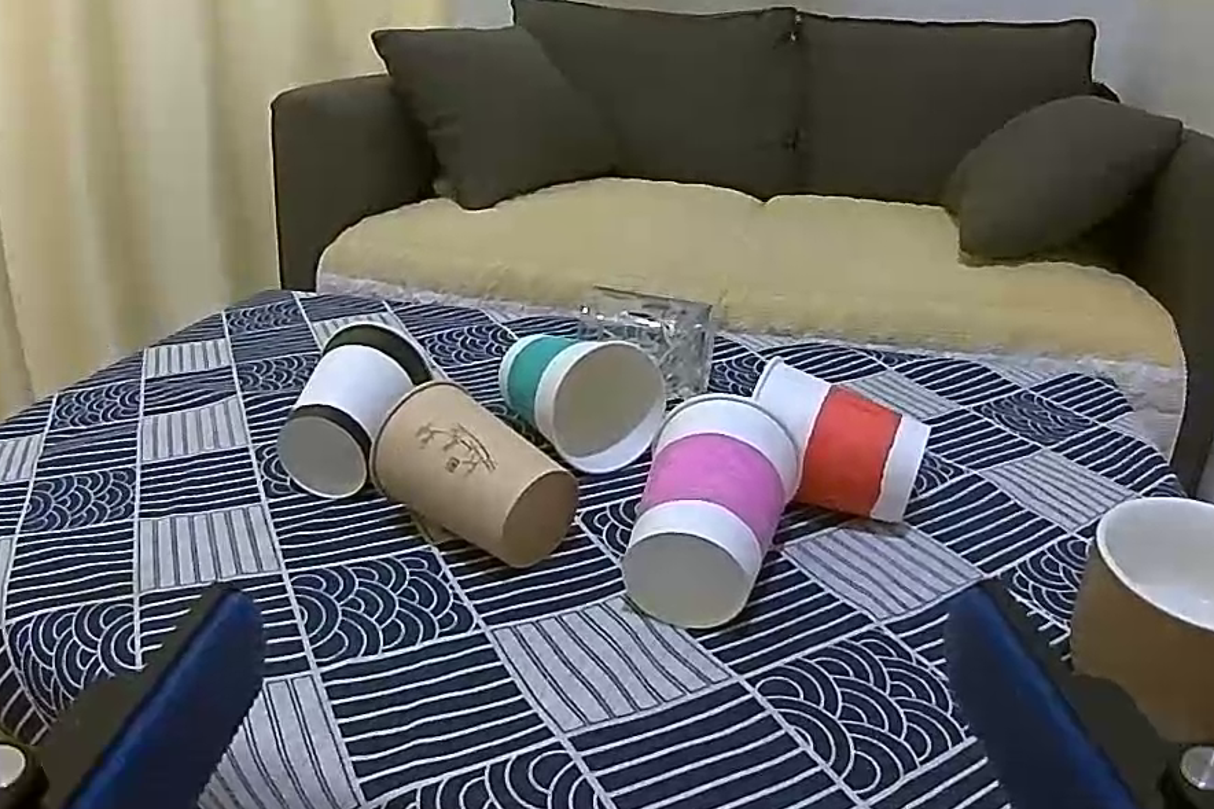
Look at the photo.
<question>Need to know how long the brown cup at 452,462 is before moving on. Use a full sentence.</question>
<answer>The longest measurement of the brown cup at 452,462 is around 102mm.</answer>
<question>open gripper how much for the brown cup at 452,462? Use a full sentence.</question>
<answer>The real-world width of the brown cup at 452,462 is close to 57mm.</answer>
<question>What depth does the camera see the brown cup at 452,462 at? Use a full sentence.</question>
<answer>The estimated depth of the brown cup at 452,462 from the camera is 381mm.</answer>
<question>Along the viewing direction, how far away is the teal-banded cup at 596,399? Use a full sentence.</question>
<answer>From where the picture was taken, the teal-banded cup at 596,399 is about 465mm away.</answer>
